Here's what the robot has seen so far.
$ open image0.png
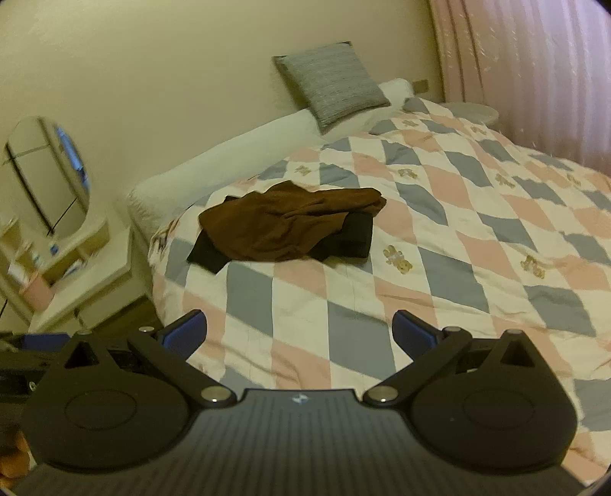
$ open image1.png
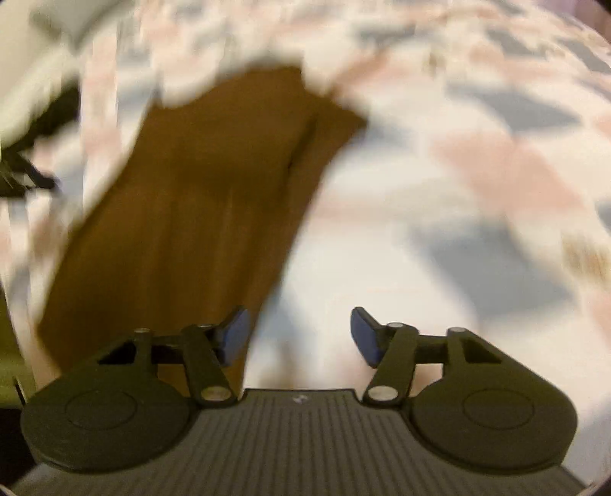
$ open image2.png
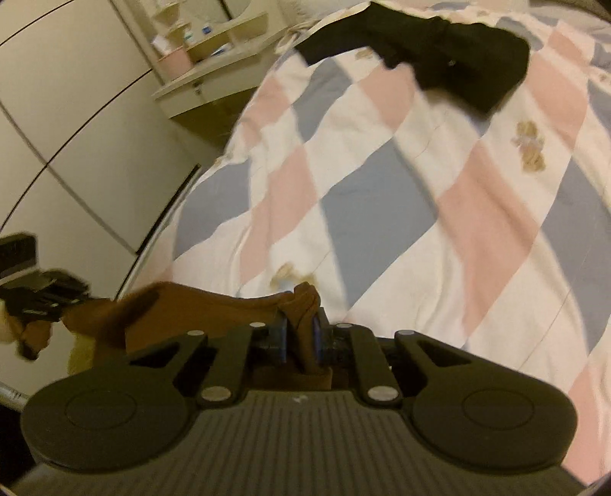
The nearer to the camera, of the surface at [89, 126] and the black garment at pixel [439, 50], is the black garment at pixel [439, 50].
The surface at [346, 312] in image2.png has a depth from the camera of two hundred fifty-four millimetres.
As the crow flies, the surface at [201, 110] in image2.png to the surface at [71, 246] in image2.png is nine hundred thirty-three millimetres.
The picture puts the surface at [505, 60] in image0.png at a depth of one thousand sixty-one millimetres.
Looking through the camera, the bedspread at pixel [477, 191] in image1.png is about two hundred fifty-one millimetres away.
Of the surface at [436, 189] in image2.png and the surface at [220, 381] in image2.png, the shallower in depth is the surface at [220, 381] in image2.png.
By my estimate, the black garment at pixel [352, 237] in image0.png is five hundred eighty-eight millimetres from the camera.
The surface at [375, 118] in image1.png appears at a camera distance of three hundred fourteen millimetres.
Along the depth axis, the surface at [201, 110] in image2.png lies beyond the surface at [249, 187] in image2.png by eight hundred sixty-six millimetres.
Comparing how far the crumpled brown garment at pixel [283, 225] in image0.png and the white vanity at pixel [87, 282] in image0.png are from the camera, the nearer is the crumpled brown garment.
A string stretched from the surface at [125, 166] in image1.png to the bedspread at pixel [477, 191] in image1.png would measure four hundred ninety-eight millimetres.
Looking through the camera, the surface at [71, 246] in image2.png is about eight hundred ninety-eight millimetres away.
